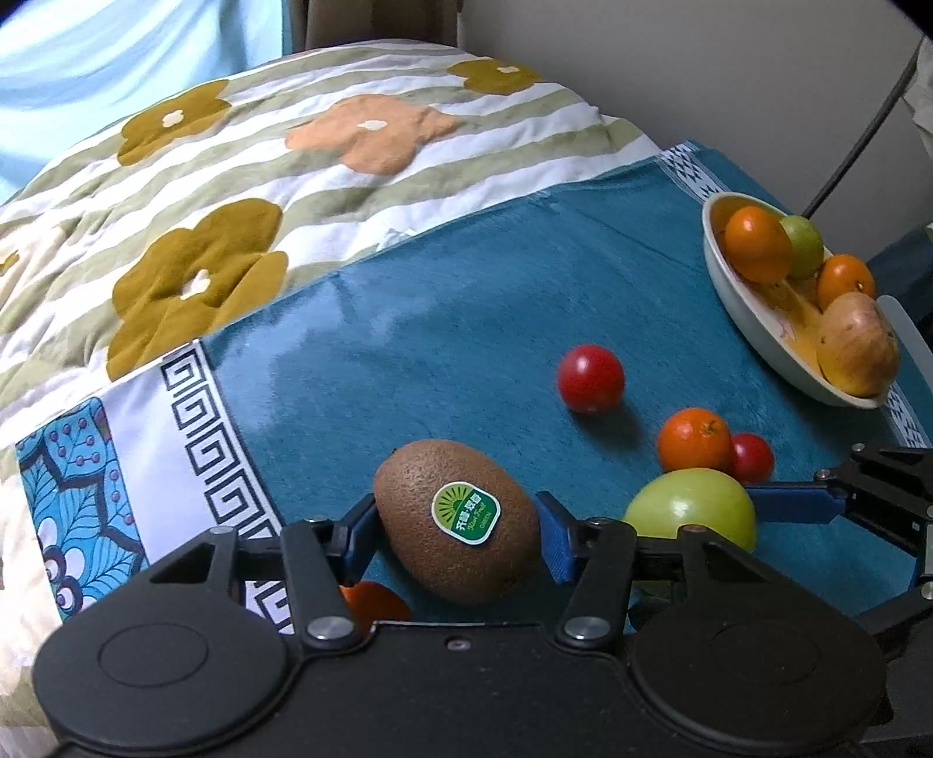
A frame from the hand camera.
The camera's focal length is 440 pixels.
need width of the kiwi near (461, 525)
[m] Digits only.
0.060
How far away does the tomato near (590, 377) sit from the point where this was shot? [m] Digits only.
0.182
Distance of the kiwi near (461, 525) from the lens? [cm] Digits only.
12.8
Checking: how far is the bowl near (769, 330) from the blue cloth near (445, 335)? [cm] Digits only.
18.4
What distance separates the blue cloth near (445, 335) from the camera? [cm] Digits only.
21.1
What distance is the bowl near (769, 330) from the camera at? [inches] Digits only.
7.8
